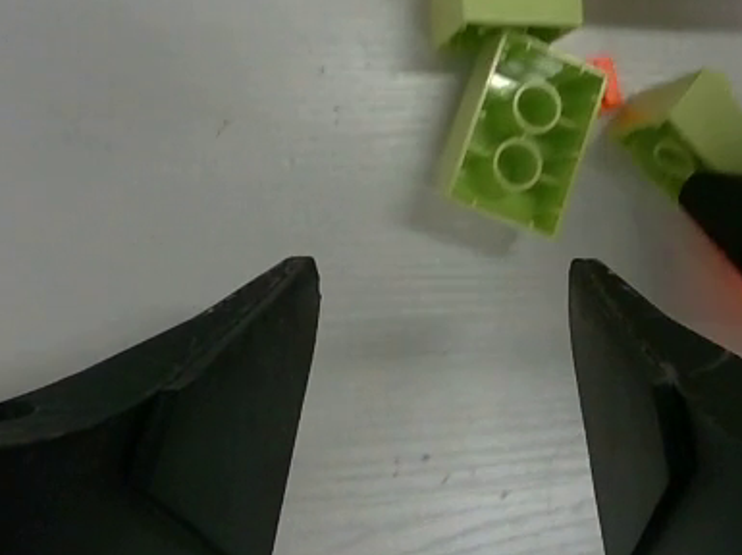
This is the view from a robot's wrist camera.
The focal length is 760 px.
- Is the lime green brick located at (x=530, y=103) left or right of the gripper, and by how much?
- 0.7 in right.
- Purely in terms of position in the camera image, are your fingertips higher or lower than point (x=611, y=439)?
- Higher.
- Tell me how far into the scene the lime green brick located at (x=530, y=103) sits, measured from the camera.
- 7.8 in.
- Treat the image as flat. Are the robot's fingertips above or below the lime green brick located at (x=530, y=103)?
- Below.
